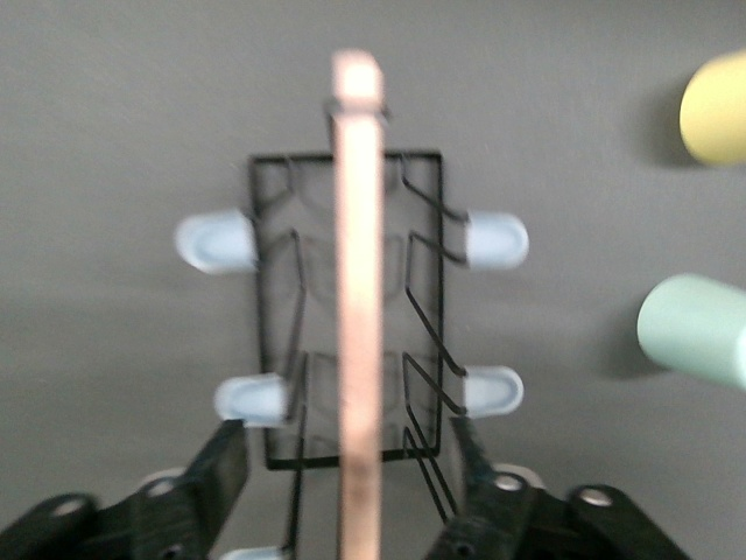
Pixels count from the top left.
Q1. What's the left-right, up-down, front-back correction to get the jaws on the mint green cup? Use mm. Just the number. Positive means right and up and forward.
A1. (221, 30, 137)

